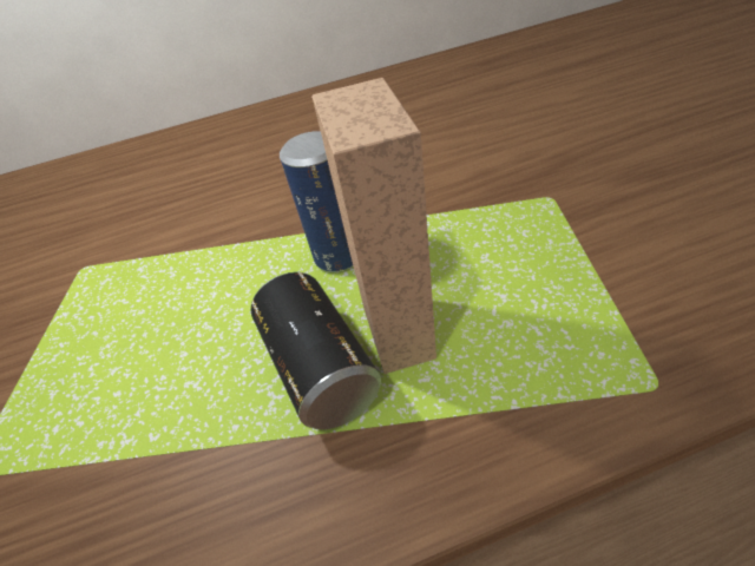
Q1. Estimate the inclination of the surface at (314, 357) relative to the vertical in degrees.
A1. 81°

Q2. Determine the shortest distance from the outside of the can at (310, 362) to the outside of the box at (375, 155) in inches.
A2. 0.4 inches

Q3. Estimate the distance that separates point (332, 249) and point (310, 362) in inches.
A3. 6.0 inches

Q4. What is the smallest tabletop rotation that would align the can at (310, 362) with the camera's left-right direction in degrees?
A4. 61°

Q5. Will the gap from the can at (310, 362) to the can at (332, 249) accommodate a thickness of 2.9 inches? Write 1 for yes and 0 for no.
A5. 0

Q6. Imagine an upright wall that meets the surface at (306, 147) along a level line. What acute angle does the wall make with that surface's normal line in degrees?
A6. 0°

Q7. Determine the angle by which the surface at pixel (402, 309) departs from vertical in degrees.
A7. 0°

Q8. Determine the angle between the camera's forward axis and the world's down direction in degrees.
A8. 44°

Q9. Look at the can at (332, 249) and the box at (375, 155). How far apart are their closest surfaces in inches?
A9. 2.2 inches

